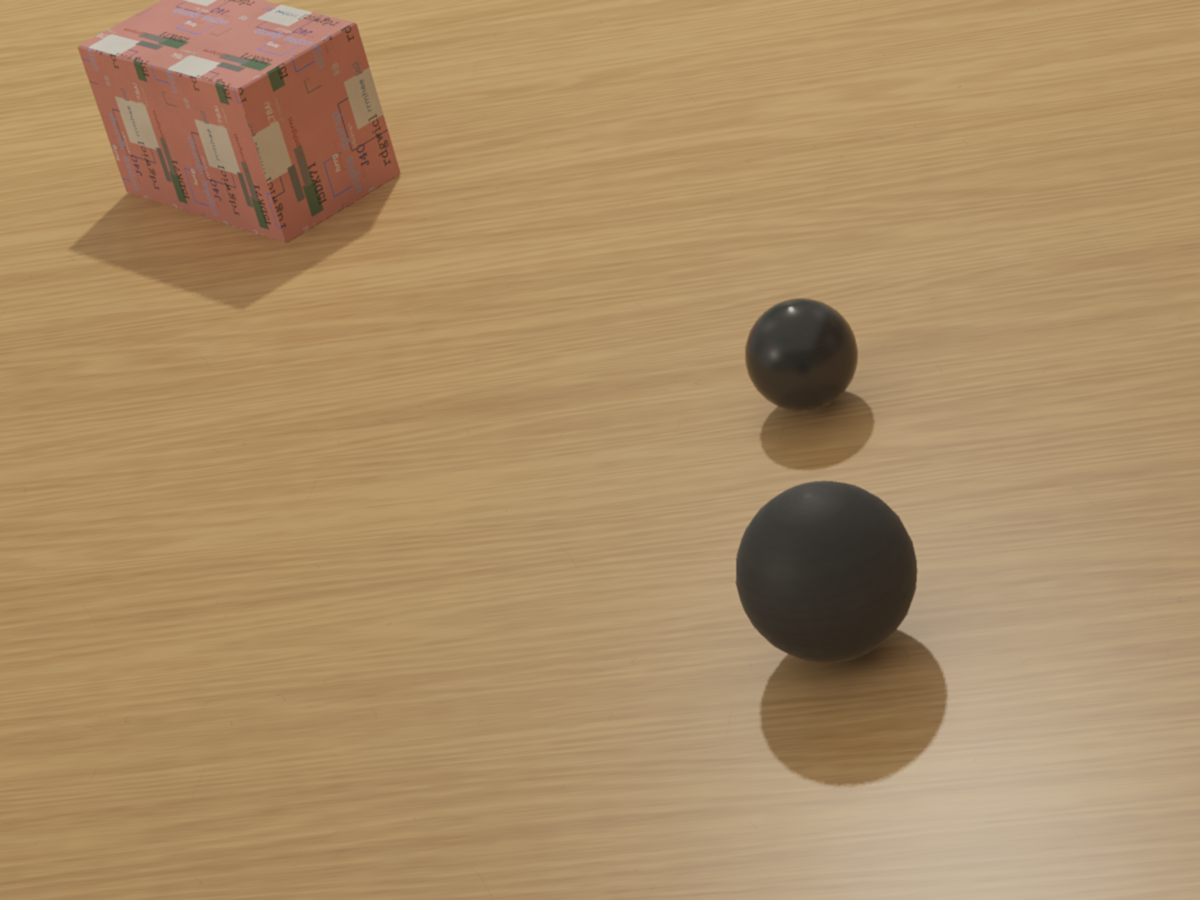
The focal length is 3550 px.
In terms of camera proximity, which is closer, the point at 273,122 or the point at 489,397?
the point at 489,397

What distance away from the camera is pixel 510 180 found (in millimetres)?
1471

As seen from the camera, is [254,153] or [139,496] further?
[254,153]

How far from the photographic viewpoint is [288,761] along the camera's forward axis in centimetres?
113.8

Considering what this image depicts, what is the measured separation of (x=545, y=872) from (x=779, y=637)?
4.17 inches

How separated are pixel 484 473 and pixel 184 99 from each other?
0.939ft

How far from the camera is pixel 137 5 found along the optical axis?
5.719 ft

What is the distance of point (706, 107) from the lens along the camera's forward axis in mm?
1487

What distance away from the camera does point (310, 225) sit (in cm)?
147.5

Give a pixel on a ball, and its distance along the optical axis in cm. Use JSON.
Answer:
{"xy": [826, 571], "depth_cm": 107.8}

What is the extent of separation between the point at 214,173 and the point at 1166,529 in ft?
1.671

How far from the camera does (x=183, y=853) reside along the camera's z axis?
3.635 ft

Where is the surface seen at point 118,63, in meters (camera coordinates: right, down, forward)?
(-0.203, -0.163, 1.497)

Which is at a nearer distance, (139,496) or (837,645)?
(837,645)

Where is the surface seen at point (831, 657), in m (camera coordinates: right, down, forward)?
(0.072, 0.064, 1.095)

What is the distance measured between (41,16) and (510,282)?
18.37 inches

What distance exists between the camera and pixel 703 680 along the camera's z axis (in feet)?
3.682

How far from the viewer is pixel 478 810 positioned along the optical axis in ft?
3.578
